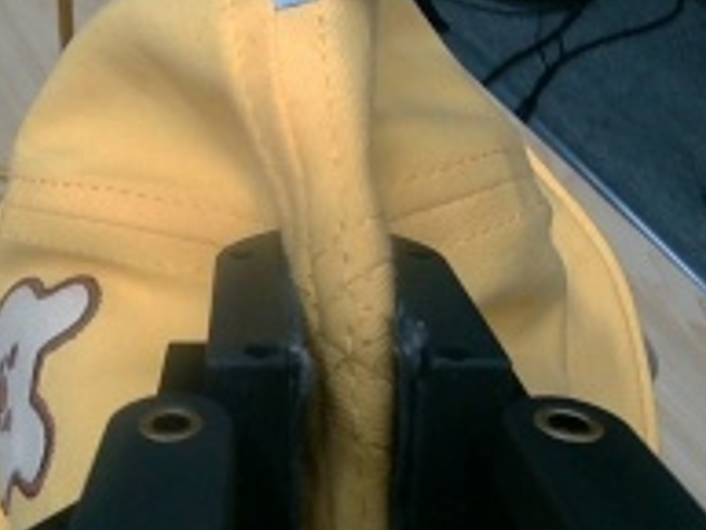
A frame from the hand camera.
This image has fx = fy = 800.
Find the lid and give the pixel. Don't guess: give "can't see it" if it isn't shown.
can't see it

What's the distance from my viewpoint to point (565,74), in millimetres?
I'd estimate 1653 mm.

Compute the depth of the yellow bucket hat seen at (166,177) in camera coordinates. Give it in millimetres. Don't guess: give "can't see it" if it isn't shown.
The yellow bucket hat seen at (166,177) sits about 127 mm away.

